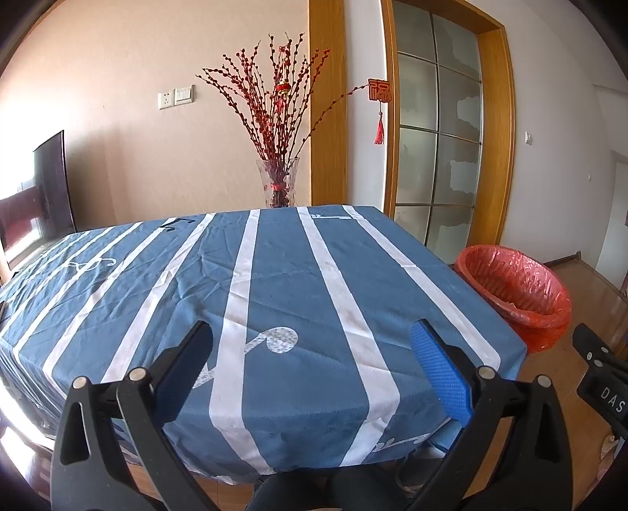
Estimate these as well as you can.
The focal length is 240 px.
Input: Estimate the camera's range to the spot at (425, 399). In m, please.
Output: 0.176m
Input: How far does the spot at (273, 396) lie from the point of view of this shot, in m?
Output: 0.179m
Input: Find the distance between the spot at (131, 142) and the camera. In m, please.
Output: 0.813m
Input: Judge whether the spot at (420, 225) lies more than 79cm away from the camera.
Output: Yes
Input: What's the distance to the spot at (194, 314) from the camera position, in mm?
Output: 268mm
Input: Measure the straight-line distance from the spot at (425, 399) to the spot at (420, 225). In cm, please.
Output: 161.0cm
